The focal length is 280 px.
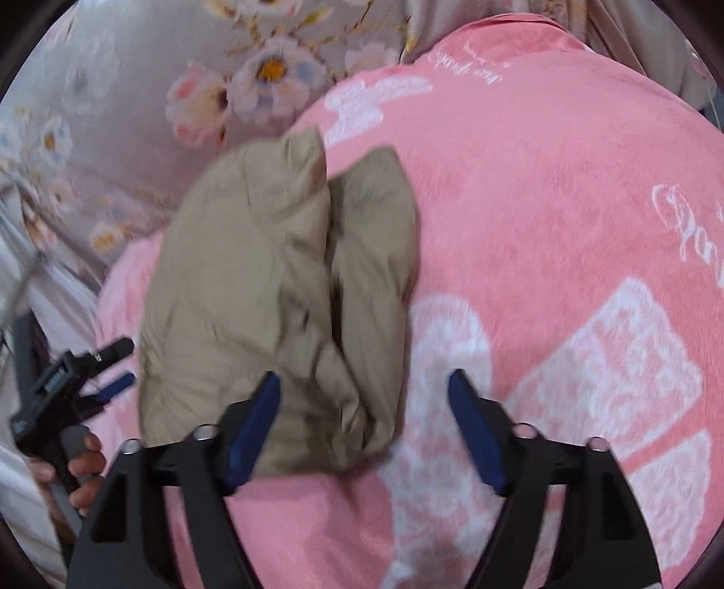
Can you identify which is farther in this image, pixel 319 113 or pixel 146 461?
pixel 319 113

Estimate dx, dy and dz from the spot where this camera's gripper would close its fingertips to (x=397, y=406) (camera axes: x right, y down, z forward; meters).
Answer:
(0.018, 0.021, 0.021)

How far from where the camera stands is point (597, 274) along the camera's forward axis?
0.395 ft

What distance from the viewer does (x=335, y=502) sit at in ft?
0.44

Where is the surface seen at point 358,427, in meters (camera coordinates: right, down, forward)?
(-0.003, 0.061, 0.130)

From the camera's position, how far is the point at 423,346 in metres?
0.16

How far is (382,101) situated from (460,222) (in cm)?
35.0

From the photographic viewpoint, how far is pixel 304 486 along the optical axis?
14.8cm

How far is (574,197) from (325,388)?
20.9 centimetres

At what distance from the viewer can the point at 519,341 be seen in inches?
5.20

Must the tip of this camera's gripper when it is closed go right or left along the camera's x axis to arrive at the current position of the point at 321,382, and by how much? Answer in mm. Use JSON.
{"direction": "left", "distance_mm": 22}

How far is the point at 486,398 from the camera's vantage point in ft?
0.42

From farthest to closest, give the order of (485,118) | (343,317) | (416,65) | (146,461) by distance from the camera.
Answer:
1. (416,65)
2. (485,118)
3. (343,317)
4. (146,461)

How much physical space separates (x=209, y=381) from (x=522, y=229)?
21.6cm

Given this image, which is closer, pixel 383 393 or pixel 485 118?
pixel 383 393

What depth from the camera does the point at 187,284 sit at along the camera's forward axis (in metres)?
0.17

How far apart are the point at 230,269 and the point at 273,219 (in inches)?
1.69

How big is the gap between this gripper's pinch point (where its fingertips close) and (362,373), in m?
0.02

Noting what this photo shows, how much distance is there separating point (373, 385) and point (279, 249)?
0.305 ft

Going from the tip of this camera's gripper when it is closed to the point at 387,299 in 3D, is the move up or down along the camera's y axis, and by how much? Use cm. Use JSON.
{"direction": "up", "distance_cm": 3.9}

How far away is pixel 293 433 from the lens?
126 millimetres

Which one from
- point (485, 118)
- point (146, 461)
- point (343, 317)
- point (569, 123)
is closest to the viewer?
point (146, 461)

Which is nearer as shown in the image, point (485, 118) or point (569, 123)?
point (569, 123)

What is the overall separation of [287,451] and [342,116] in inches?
20.50

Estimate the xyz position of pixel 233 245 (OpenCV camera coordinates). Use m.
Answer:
(-0.087, -0.039, 0.170)

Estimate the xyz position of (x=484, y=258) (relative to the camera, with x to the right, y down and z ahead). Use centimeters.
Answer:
(7.7, -3.0, 16.7)

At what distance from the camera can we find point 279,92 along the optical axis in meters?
0.48
